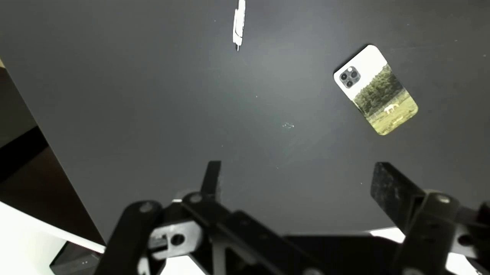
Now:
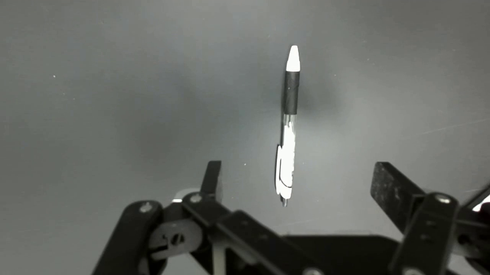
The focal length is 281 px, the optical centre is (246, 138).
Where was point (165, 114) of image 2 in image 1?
out of view
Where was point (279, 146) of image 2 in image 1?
[236, 10]
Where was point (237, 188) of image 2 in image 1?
[209, 37]
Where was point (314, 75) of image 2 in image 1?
out of view
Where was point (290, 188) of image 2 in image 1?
[241, 39]
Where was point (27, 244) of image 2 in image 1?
[75, 65]
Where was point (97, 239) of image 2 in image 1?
[120, 65]
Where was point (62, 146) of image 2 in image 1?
out of view
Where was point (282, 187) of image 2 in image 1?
[236, 38]
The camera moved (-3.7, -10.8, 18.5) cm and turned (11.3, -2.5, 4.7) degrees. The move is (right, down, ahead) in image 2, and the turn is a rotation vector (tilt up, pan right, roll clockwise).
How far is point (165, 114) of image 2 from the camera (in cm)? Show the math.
Match in image 1: out of view, so can't triangulate
Depth by eye ~ 24.0 cm
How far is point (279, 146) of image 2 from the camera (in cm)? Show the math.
Match in image 1: (236, 10)
Lens distortion: small
Corrected for the turn = (236, 10) rotated by (-11.3, 2.5, -4.7) degrees = (241, 73)
Shift in y = 73 - 146 = -73 px
Pixels from centre = 73 - 138 = -65 px
Depth = (focal length * move down - pixels from centre * move ahead) / shift = (281 * (-10.8) - (-65) * 18.5) / (-73) = (-3034.8 - (-1202.5)) / (-73) = -1832.3 / (-73) = 25.1 cm
